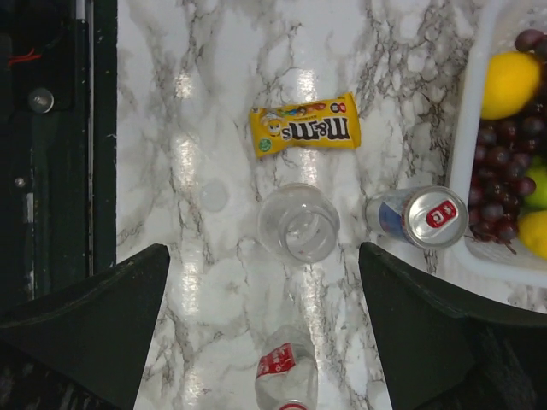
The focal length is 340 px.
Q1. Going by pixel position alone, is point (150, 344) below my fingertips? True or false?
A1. True.

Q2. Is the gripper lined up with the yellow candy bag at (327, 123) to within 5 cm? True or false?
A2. False.

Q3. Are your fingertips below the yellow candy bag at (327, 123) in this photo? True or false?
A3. True.

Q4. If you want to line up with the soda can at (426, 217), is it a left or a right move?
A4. Right.

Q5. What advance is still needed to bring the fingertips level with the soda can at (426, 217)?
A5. Approximately 3.3 in.

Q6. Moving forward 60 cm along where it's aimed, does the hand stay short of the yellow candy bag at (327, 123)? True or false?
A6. False.

